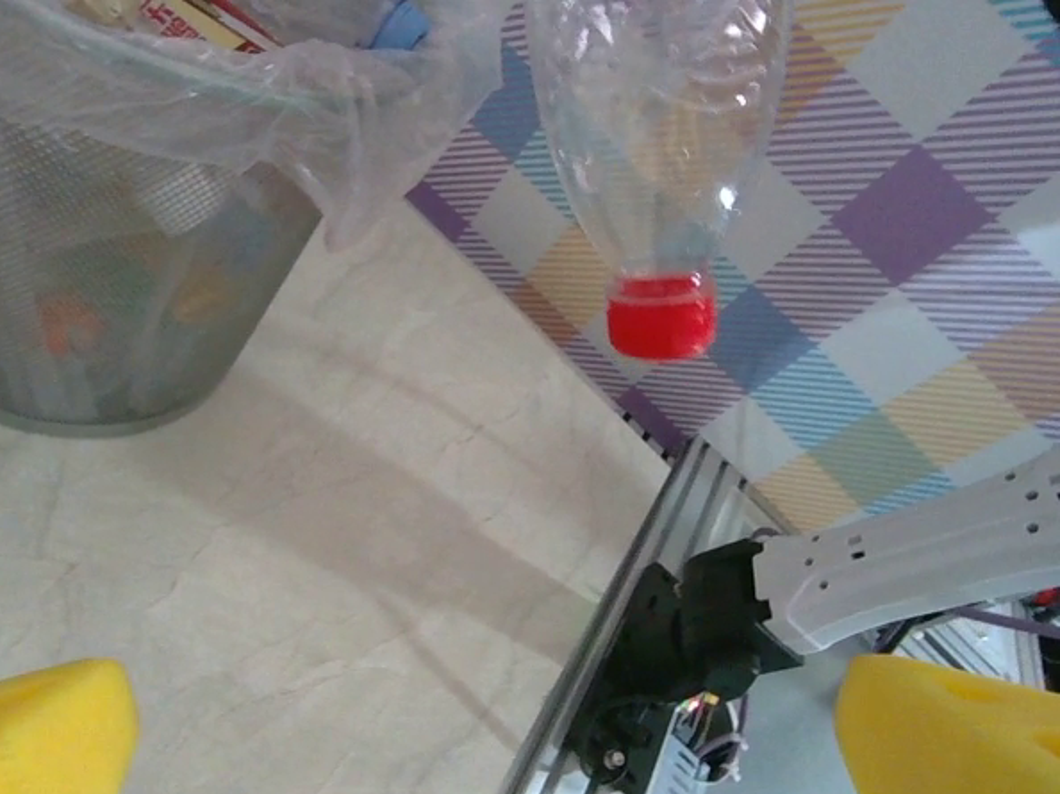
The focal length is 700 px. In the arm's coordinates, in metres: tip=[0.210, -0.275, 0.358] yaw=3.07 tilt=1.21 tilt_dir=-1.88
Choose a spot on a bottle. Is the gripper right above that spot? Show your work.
Bottle: at (657, 90)
Where the gripper would land: below the picture
Gap right in the picture ~ 0.033 m
Gap up in the picture ~ 0.147 m
Picture right, in the arm's axes = (cos(yaw), sin(yaw)) = (cos(3.07), sin(3.07)) = (-0.997, 0.072)
Picture up, in the arm's axes = (-sin(yaw), cos(yaw)) = (-0.072, -0.997)
Move = gap right * picture right + gap up * picture up = 0.033 * (-0.997, 0.072) + 0.147 * (-0.072, -0.997) = (-0.043, -0.144) m
New position = tip + move = (0.210, -0.275) + (-0.043, -0.144) = (0.167, -0.419) m
Length of the move = sqrt((-0.043)**2 + (-0.144)**2) = 0.150 m
Lined up (within 0.02 m)? 0.150 >= 0.02, so no
